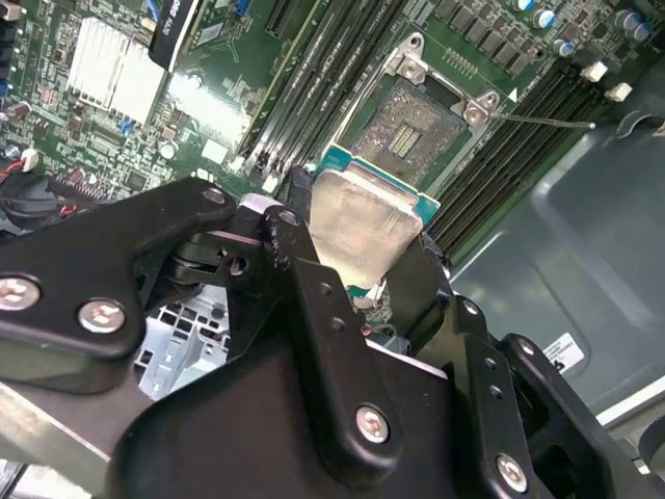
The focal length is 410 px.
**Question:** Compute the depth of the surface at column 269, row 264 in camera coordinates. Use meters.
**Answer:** 0.101 m.

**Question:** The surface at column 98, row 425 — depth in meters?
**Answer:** 0.056 m.

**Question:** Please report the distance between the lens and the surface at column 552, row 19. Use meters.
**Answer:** 0.207 m.

